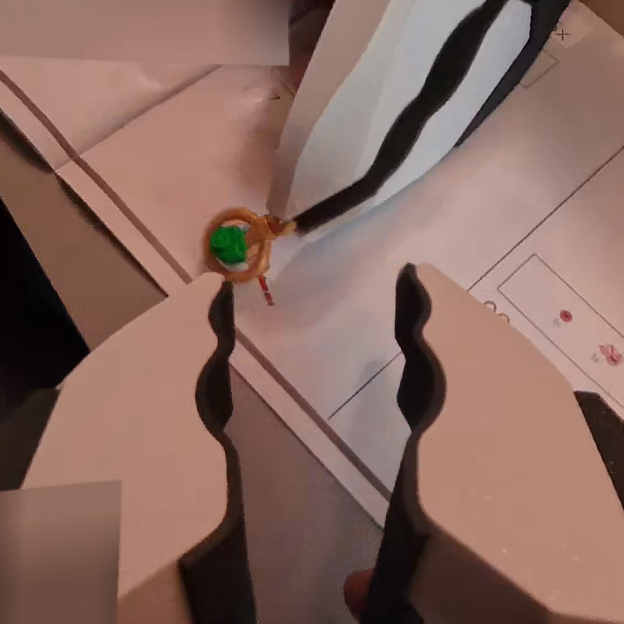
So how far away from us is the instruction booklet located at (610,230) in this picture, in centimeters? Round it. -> 18 cm.
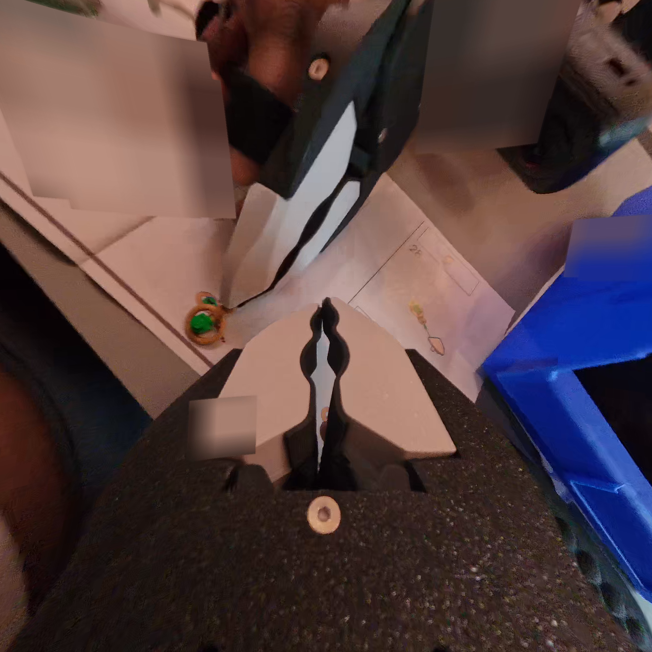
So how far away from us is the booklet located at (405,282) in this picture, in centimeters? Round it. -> 18 cm.
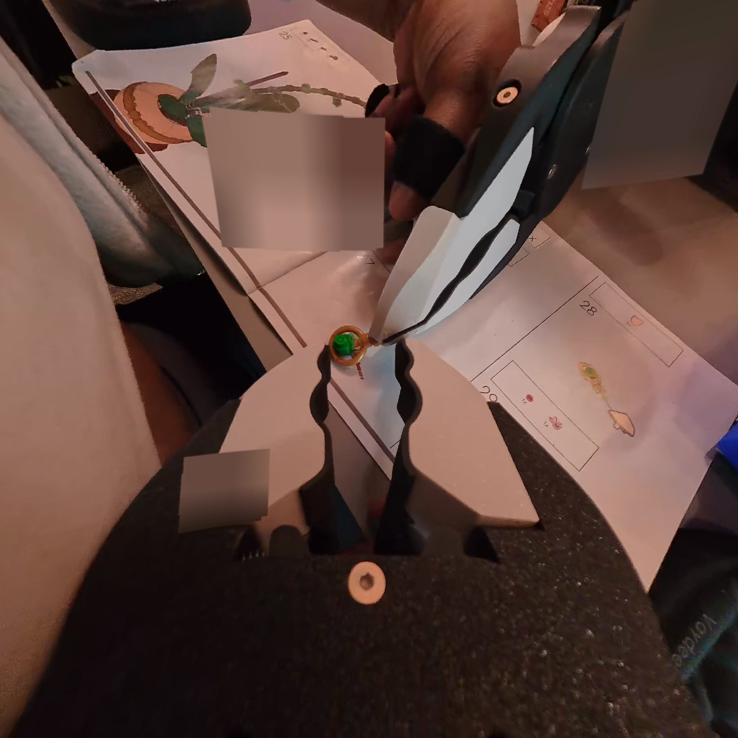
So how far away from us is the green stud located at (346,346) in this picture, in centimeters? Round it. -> 14 cm.
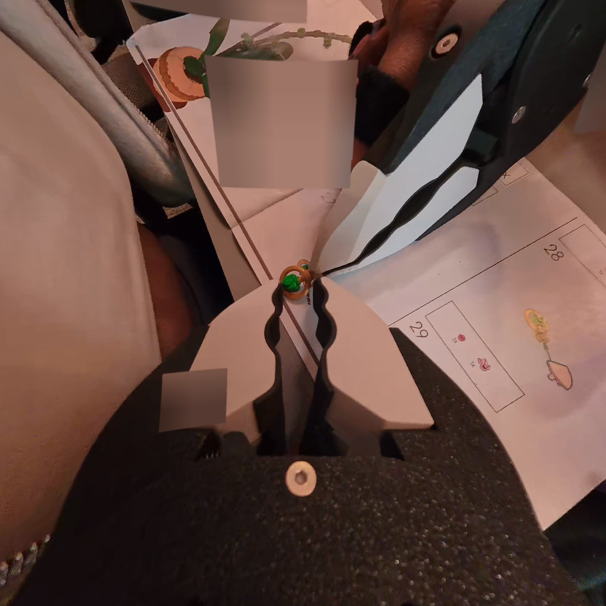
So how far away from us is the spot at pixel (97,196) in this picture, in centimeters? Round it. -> 11 cm.
